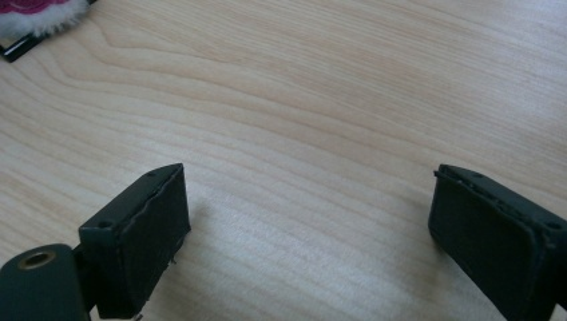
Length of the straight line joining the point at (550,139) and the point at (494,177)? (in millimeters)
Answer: 33 mm.
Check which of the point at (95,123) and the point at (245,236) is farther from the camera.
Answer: The point at (95,123).
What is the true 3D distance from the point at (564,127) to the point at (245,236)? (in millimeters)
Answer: 135 mm.
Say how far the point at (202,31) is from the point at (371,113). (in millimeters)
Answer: 93 mm.
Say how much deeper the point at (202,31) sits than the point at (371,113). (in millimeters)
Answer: 25 mm.
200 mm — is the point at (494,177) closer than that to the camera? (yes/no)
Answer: Yes.
